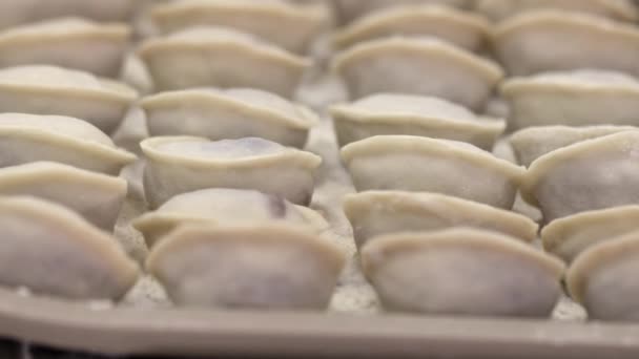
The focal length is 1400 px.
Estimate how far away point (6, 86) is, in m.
0.612
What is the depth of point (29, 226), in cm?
50.1
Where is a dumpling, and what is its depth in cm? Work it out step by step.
Pixel: (462, 274)
Edge pixels: (362, 261), (559, 284)
Size in the image = √((559 - 362)² + (284 - 261)²) = 198 px
Physical size ≈ 7.2 cm
Distance from the camera = focal length × physical size / size in the image = 1400 × 7.2 / 198 = 50.9 cm
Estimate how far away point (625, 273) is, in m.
0.509
